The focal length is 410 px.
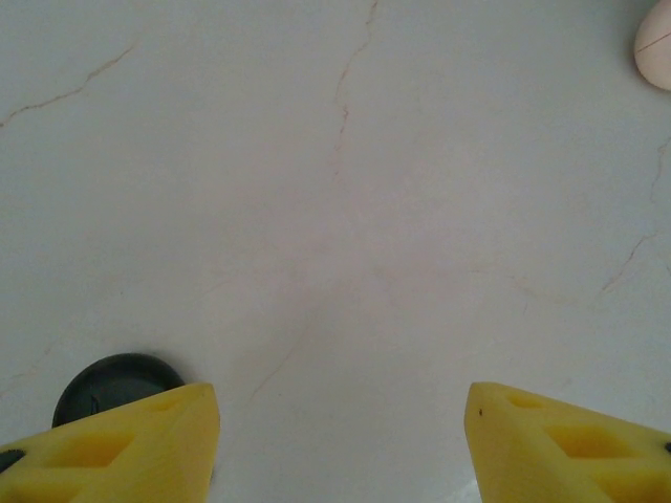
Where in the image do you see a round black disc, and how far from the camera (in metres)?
(113, 380), 0.154 metres

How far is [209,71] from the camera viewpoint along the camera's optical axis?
0.20 m

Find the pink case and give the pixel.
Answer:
(657,43)

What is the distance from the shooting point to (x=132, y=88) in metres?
0.19

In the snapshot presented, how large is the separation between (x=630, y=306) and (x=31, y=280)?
0.895 feet

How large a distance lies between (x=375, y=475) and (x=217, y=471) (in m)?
0.07

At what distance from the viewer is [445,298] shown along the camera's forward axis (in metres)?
0.19

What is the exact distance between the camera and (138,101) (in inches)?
7.60

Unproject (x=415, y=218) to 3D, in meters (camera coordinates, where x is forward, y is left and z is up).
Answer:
(0.194, -0.037, 0.015)

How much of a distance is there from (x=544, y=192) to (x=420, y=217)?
0.212ft

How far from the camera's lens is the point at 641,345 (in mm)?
192

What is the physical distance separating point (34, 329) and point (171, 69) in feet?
0.43

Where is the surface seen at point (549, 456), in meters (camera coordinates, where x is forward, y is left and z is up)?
(0.062, -0.032, -0.031)

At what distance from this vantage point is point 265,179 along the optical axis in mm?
191

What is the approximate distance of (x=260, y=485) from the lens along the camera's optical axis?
0.17 m

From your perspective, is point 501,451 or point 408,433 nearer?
point 501,451

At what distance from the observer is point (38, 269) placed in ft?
0.58

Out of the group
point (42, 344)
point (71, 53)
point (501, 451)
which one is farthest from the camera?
point (71, 53)

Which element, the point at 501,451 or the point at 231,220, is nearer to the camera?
the point at 501,451
